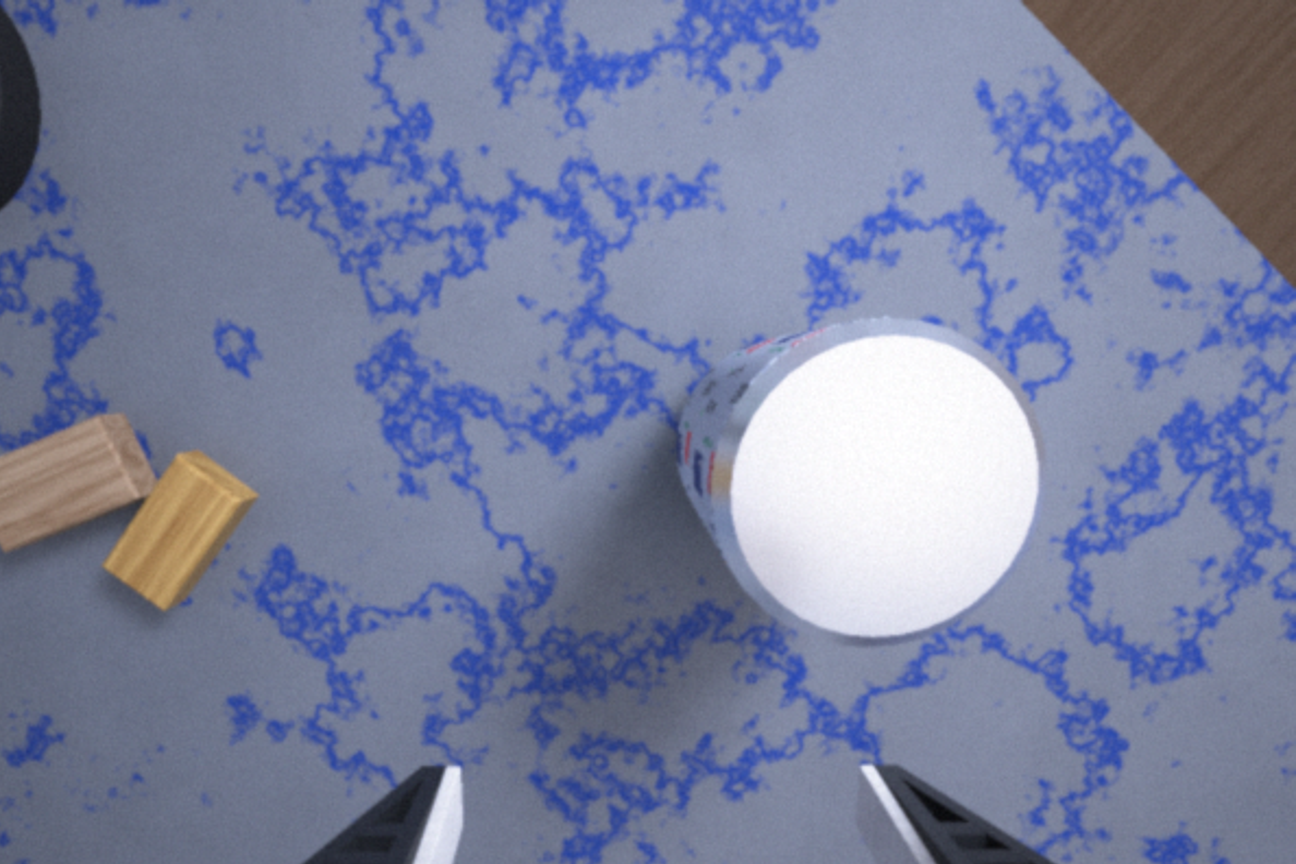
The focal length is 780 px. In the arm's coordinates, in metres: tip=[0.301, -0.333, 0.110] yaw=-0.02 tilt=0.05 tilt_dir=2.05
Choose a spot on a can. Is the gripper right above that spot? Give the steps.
Can: at (865, 476)
Where the gripper would land: (635, 557)
Offset right in the picture ≈ 0.047 m
Offset up in the picture ≈ 0.045 m
Picture right, in the arm's axes = (cos(yaw), sin(yaw)) = (cos(-0.02), sin(-0.02)) = (1.000, -0.020)
Picture up, in the arm's axes = (-sin(yaw), cos(yaw)) = (0.020, 1.000)
Move = offset right × picture right + offset up × picture up = 0.047 × (1.000, -0.020) + 0.045 × (0.020, 1.000) = (0.048, 0.044) m
New position = tip + move = (0.301, -0.333) + (0.048, 0.044) = (0.349, -0.289) m
Distance to move = √(0.048² + 0.044²) = 0.065 m
Lined up (within 0.02 m)? 0.065 ≥ 0.02, so no
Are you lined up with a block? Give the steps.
Block: at (180, 529)
Where the gripper would land: (635, 557)
Offset right in the picture ≈ -0.159 m
Offset up in the picture ≈ 0.015 m
Picture right, in the arm's axes = (cos(yaw), sin(yaw)) = (cos(-0.02), sin(-0.02)) = (1.000, -0.020)
Picture up, in the arm's axes = (-sin(yaw), cos(yaw)) = (0.020, 1.000)
Move = offset right × picture right + offset up × picture up = -0.159 × (1.000, -0.020) + 0.015 × (0.020, 1.000) = (-0.159, 0.018) m
New position = tip + move = (0.301, -0.333) + (-0.159, 0.018) = (0.142, -0.315) m
Distance to move = √((-0.159)² + 0.018²) = 0.160 m
Lined up (within 0.02 m)? 0.160 ≥ 0.02, so no
